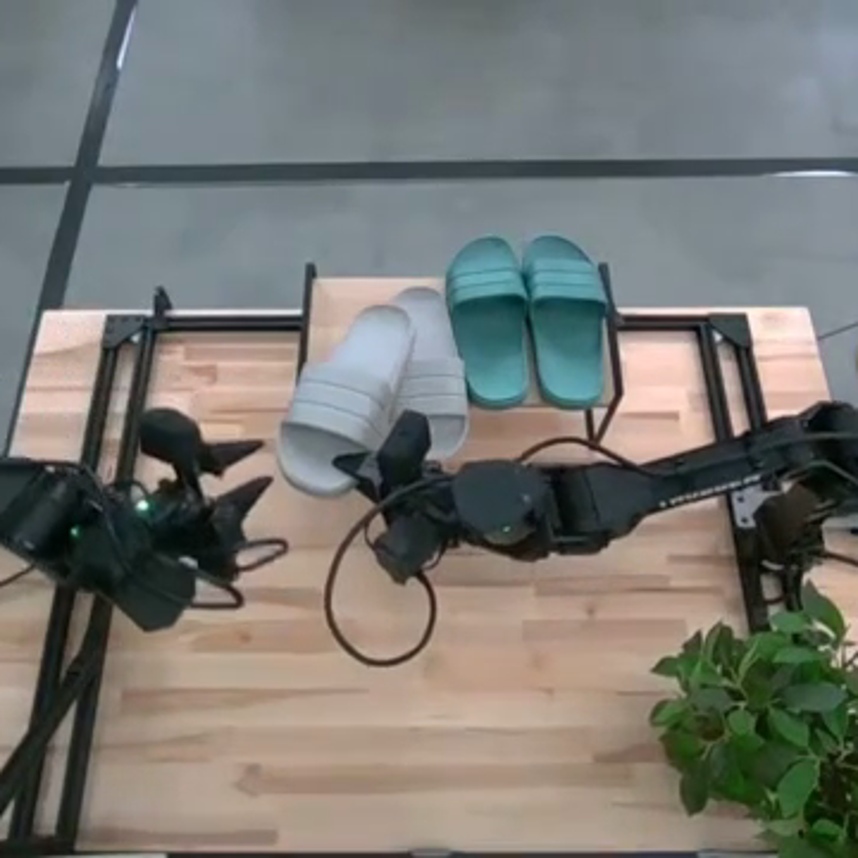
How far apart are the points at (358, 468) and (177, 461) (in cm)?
16.9
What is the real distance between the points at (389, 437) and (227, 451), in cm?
18.1
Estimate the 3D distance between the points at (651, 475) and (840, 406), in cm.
18.9
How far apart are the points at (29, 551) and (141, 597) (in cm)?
10.7
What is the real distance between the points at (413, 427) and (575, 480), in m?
0.153
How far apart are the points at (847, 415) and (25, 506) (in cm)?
70.8
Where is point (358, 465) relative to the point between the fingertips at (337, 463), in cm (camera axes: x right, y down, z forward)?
2.3, 0.1, -2.5
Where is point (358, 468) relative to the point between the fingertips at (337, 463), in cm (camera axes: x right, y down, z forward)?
2.3, 0.3, -2.8
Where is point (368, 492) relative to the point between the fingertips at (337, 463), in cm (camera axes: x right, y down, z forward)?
3.2, 2.8, -1.3
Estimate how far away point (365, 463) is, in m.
0.738
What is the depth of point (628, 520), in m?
0.658
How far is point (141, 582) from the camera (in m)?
0.597
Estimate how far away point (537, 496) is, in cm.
61.6
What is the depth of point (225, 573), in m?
0.744
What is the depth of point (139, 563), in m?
0.594
